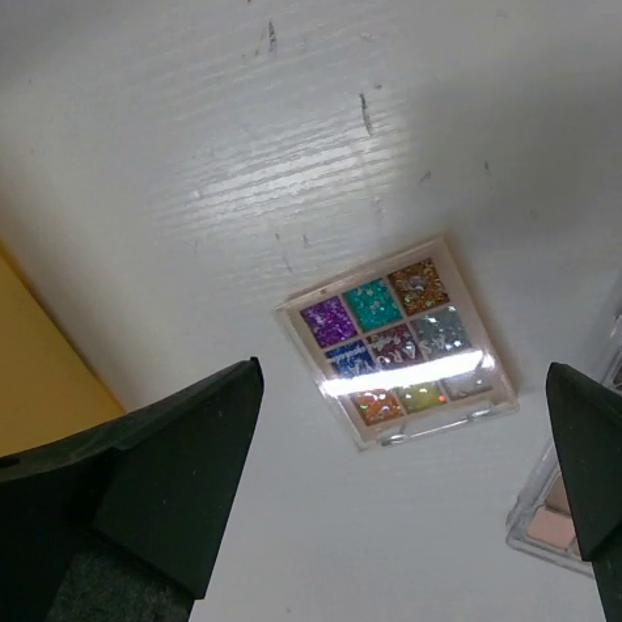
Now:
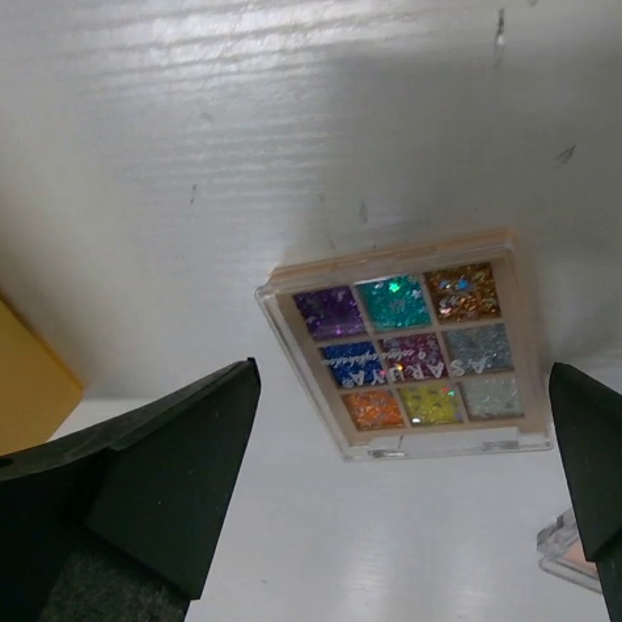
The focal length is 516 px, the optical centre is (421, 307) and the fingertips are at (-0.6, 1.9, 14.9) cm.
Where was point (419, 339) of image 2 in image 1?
[395, 330]
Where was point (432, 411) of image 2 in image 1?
[421, 397]
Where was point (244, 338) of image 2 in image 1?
[269, 353]
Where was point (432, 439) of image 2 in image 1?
[425, 423]
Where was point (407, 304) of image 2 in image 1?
[382, 304]
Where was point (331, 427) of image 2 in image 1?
[345, 423]
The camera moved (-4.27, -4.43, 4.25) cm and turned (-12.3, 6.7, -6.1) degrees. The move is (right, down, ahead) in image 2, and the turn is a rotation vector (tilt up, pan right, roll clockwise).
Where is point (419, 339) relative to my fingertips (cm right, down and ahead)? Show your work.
In image 1: (395, 330)
Lens distortion: small
Corrected for the turn = (395, 330) rotated by (12.3, -6.7, 6.1) degrees = (337, 212)
Parallax in y = 212 - 339 = -127 px
Pixels from centre = 212 - 307 = -95 px
Depth = (focal length * move down - pixels from centre * move ahead) / parallax = (516 * (-4.43) - (-95) * 4.25) / (-127) = (-2285.88 - (-403.75)) / (-127) = -1882.13 / (-127) = 14.8 cm
Right of the camera = (x - centre x) * depth / focal length = (419 - 421) * 14.8 / 516 = -0.1 cm
Down from the camera = (y - centre y) * depth / focal length = (339 - 307) * 14.8 / 516 = 0.9 cm
Offset = (right, down, depth) - fingertips = (-0.1, 0.9, 14.8) - (-0.6, 1.9, 14.9) = (0.5, -1.0, -0.1) cm
Would the fingertips close on that exact spot? maybe
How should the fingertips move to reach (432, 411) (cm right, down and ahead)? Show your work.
In image 1: (421, 397)
Lens distortion: small
Corrected for the turn = (421, 397) rotated by (12.3, -6.7, 6.1) degrees = (357, 282)
Parallax in y = 282 - 411 = -129 px
Pixels from centre = 282 - 307 = -25 px
Depth = (focal length * move down - pixels from centre * move ahead) / parallax = (516 * (-4.43) - (-25) * 4.25) / (-129) = (-2285.88 - (-106.25)) / (-129) = -2179.63 / (-129) = 16.9 cm
Right of the camera = (x - centre x) * depth / focal length = (432 - 421) * 16.9 / 516 = 0.4 cm
Down from the camera = (y - centre y) * depth / focal length = (411 - 307) * 16.9 / 516 = 3.4 cm
Offset = (right, down, depth) - fingertips = (0.4, 3.4, 16.9) - (-0.6, 1.9, 14.9) = (1.0, 1.5, 2.0) cm
Would the fingertips close on that exact spot? no
